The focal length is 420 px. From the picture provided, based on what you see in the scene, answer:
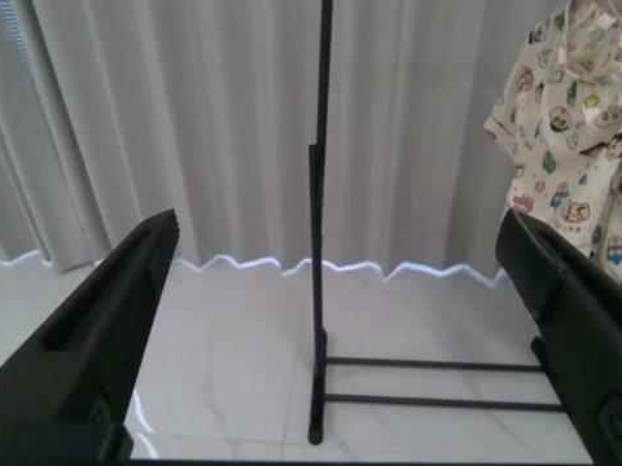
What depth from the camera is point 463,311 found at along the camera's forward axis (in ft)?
5.190

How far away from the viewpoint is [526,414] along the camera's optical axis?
1197 mm

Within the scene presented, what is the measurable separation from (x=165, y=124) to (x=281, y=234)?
621mm

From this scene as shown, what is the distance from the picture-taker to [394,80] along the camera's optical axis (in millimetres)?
1428

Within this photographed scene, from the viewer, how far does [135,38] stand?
1364 mm

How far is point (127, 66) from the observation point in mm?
1407

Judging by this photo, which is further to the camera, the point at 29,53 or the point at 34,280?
the point at 34,280

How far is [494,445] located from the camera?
1.122 metres

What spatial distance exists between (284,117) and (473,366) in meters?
1.058

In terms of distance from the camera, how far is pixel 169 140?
154.0 centimetres

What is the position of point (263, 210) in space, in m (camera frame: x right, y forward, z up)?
(-0.194, 1.743, 0.092)

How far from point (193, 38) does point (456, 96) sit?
905mm

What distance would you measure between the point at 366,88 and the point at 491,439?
1147mm

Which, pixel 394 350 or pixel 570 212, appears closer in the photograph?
pixel 570 212

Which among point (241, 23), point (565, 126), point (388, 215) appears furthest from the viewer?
point (388, 215)

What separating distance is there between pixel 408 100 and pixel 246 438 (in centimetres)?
119.1

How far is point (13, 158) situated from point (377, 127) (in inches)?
53.84

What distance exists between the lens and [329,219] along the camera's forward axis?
1734mm

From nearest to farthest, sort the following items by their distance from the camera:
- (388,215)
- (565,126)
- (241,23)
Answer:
(565,126) < (241,23) < (388,215)

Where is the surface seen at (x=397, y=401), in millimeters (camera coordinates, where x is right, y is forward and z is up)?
(255, 1237, -501)

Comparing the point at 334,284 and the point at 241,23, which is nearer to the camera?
the point at 241,23

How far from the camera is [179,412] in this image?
3.998 ft

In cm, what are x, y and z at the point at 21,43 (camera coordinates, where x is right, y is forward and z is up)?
(-96.6, 137.3, 63.5)
